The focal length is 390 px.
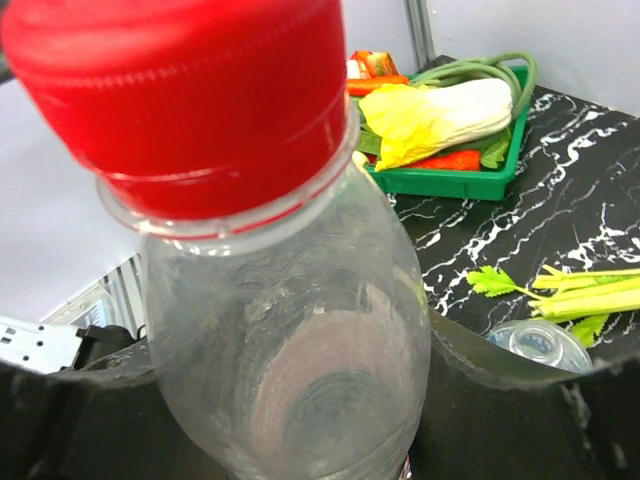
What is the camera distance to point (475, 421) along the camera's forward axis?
0.209 ft

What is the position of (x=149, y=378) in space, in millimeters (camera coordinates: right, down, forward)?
(-30, 23, 68)

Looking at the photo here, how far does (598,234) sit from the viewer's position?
0.47m

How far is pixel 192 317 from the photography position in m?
0.07

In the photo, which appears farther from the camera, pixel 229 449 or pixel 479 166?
pixel 479 166

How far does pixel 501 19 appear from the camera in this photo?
0.64 m

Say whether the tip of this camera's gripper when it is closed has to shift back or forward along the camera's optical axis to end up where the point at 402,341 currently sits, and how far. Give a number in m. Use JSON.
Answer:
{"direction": "back", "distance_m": 0.065}

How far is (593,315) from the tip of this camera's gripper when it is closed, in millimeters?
389

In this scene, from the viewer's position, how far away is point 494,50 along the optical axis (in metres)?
0.70

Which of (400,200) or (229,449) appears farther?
(400,200)

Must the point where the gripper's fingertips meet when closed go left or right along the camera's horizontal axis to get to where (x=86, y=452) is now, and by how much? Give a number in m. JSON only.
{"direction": "left", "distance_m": 0.031}

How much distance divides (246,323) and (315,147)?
0.03 meters

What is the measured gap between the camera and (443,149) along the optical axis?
1.912 feet

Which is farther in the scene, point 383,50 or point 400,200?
point 383,50

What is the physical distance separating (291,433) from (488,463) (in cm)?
3.6

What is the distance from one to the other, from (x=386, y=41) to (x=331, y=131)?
2.743 ft

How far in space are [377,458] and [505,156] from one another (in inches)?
21.80

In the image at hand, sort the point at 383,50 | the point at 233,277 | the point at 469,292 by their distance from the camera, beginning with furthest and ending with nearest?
1. the point at 383,50
2. the point at 469,292
3. the point at 233,277

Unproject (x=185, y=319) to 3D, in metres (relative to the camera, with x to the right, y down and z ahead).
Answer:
(-0.025, 0.013, 0.070)

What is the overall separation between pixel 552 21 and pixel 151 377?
720mm

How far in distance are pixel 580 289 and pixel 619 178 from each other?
0.628ft

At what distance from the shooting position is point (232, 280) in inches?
2.60

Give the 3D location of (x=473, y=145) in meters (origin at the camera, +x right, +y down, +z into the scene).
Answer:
(0.218, -0.144, 0.569)

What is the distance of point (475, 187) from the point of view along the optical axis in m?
0.54

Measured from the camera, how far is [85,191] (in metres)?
0.66

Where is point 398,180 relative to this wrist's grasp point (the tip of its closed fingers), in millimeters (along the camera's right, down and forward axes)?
(114, -115, 440)

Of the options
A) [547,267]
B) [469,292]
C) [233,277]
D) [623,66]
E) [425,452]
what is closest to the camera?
[233,277]
